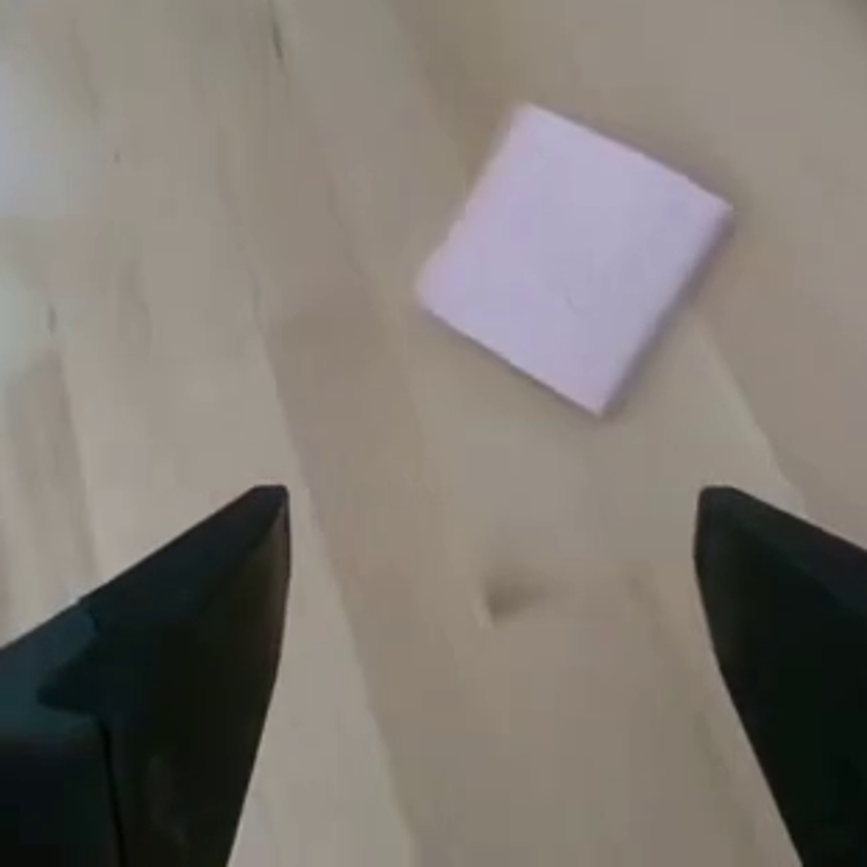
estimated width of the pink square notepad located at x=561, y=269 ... 7 centimeters
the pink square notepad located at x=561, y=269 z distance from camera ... 28 centimeters
